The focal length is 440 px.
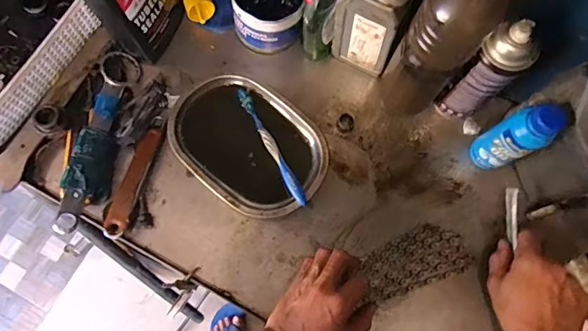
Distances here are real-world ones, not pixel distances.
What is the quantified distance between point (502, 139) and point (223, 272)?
1.226 feet

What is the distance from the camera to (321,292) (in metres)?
0.486

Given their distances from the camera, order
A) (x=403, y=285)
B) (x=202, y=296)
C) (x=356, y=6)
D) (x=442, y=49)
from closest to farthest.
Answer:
(x=442, y=49) < (x=356, y=6) < (x=403, y=285) < (x=202, y=296)

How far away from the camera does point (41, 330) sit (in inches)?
53.55

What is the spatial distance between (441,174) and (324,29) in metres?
0.252

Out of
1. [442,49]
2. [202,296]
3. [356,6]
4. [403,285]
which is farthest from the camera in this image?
[202,296]

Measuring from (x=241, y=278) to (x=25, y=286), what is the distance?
1152mm

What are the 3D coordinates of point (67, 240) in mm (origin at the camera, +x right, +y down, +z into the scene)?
(-724, 241, 1406)

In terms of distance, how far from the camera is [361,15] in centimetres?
51.8

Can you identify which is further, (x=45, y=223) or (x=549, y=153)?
(x=45, y=223)

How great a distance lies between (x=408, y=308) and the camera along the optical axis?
1.809ft

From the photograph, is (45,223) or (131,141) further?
(45,223)

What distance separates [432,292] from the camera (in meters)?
0.552

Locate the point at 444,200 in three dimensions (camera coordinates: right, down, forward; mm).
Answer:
(202, 47, 592)

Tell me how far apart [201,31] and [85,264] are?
105.0cm

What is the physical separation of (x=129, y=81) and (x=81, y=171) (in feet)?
0.506

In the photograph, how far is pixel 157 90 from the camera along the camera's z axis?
23.09 inches

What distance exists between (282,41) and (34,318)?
126.4 centimetres

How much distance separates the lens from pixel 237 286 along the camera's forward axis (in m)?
0.556

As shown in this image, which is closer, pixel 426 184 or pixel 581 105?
pixel 581 105

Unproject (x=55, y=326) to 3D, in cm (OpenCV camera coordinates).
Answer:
(-73.8, 49.7, 136.1)

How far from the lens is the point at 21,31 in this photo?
0.651m

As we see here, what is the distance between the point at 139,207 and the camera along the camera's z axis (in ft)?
1.873
